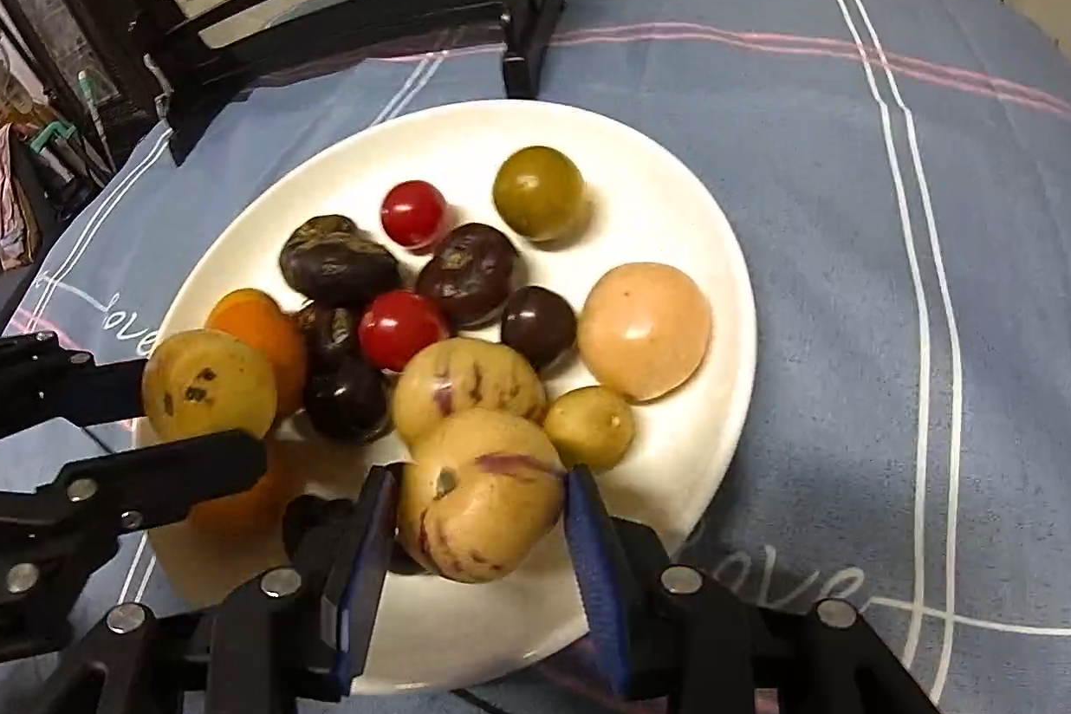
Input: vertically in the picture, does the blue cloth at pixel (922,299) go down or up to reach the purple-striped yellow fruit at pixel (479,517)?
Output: down
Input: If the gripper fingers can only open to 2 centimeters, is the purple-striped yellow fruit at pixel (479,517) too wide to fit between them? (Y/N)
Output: Y
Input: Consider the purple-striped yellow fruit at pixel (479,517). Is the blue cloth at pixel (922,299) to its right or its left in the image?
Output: right
